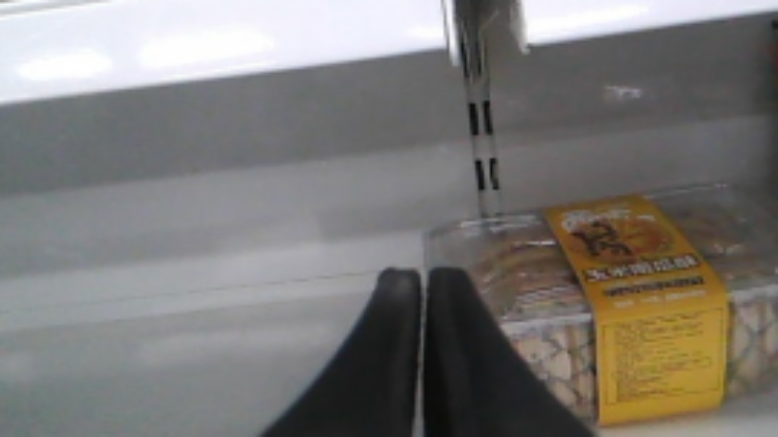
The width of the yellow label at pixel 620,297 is 0.081 m.
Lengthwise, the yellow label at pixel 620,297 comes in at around 0.159 m.
